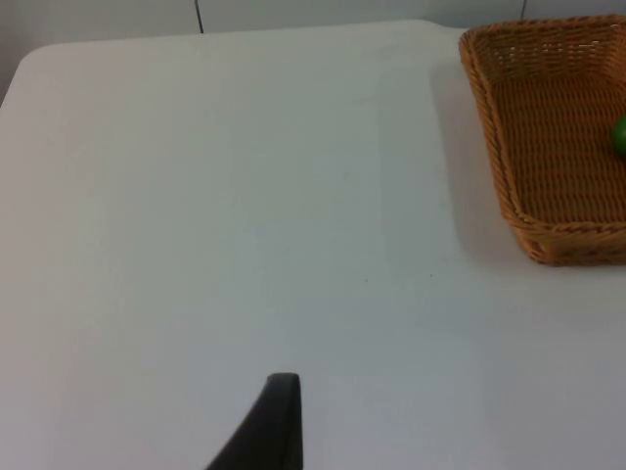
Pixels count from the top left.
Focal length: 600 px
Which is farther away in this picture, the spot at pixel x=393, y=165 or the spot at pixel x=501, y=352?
spot at pixel x=393, y=165
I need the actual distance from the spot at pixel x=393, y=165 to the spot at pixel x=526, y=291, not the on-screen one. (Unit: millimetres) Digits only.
182
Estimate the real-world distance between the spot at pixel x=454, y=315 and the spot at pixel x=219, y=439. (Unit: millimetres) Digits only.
201
